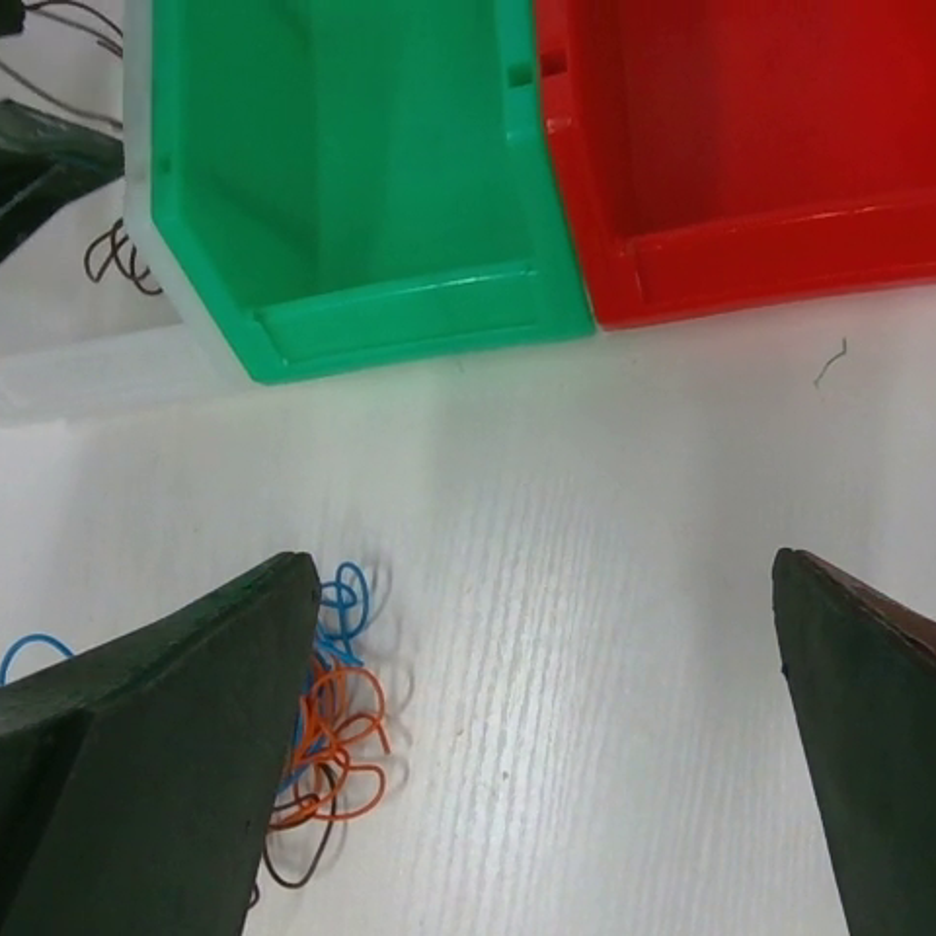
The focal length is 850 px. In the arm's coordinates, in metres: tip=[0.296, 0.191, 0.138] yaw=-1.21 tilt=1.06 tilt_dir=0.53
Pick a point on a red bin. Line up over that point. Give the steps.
Red bin: pixel (802, 141)
Where the gripper would land: (661, 577)
Gap right in the image ≈ 0.050 m
Gap up in the image ≈ 0.140 m
Image right, in the arm's axes = (cos(yaw), sin(yaw)) = (cos(-1.21), sin(-1.21)) = (0.353, -0.936)
Image up, in the arm's axes = (-sin(yaw), cos(yaw)) = (0.936, 0.353)
Move = gap right · image right + gap up · image up = 0.050 · (0.353, -0.936) + 0.140 · (0.936, 0.353) = (0.149, 0.003) m
New position = tip + move = (0.296, 0.191) + (0.149, 0.003) = (0.445, 0.194) m
Length of the move = √(0.149² + 0.003²) = 0.149 m
Already lined up (within 0.02 m)? 0.149 ≥ 0.02, so no
